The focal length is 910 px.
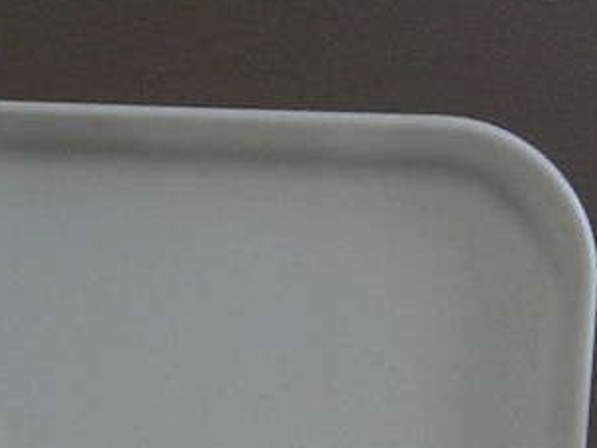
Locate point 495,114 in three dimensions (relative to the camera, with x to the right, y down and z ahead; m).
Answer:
(0.045, -0.025, 0.211)

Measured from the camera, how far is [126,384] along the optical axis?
21.9 centimetres

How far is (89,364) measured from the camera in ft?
0.72

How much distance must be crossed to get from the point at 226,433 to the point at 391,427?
39mm

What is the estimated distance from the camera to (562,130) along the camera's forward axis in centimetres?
20.9

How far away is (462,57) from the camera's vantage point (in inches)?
8.35

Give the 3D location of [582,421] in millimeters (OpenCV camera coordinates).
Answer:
(63, 44, 201)

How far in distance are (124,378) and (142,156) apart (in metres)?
0.05

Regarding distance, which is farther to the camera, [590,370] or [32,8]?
[32,8]

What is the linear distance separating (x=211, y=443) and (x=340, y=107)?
8.6 cm

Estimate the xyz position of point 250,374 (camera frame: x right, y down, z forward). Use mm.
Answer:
(-11, 36, 215)

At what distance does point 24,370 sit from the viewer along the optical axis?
0.22m

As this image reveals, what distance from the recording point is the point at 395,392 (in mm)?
210

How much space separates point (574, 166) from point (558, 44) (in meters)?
0.03

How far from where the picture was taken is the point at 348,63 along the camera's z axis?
0.708 feet

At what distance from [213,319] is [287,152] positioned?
0.143 ft

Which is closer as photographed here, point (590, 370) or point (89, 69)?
point (590, 370)

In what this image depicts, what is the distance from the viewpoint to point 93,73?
22.4 cm

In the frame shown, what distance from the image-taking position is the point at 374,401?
0.21 m

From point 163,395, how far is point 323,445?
4.0cm
